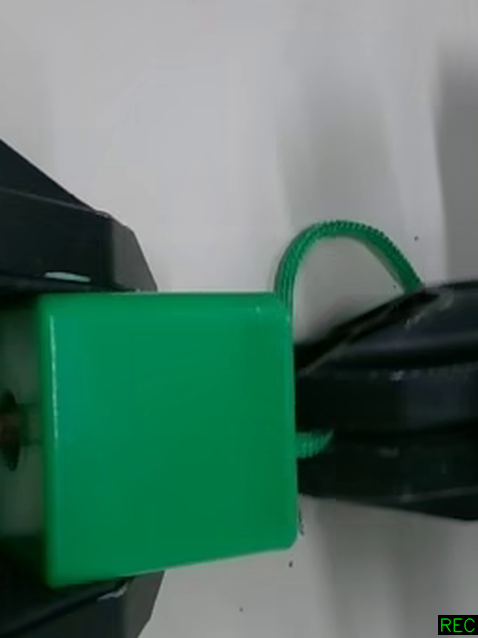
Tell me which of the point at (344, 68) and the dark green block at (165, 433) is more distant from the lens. Probably the point at (344, 68).
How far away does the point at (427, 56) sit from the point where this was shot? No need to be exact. 14 cm, roughly.
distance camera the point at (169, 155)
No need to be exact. About 11 cm.
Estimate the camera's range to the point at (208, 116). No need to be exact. Roughly 11 cm.
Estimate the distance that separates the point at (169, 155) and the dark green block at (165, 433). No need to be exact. Best guess: 5 cm.
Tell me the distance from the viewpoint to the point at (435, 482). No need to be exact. Its depth is about 9 cm.
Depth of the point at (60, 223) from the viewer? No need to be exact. About 7 cm.
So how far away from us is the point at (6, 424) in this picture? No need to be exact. It's roughly 8 cm from the lens.
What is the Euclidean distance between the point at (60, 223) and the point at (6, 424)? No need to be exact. Approximately 2 cm.
